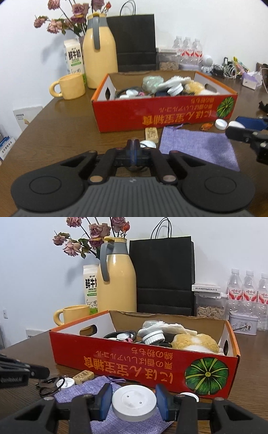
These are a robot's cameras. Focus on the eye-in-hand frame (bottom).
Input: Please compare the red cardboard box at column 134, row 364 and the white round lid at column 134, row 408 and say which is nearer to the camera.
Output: the white round lid
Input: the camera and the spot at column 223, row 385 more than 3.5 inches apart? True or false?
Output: True.
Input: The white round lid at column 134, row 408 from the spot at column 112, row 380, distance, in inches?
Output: They're about 6.4 inches apart.
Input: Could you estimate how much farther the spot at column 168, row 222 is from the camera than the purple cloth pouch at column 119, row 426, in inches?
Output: Roughly 17.7 inches farther from the camera.
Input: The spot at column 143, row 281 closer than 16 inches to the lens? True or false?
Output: False.
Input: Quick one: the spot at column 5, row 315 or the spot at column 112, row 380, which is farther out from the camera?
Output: The more distant is the spot at column 5, row 315.
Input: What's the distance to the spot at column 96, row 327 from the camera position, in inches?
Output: Roughly 17.9 inches.
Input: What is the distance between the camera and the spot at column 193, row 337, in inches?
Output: Roughly 12.0 inches from the viewpoint.
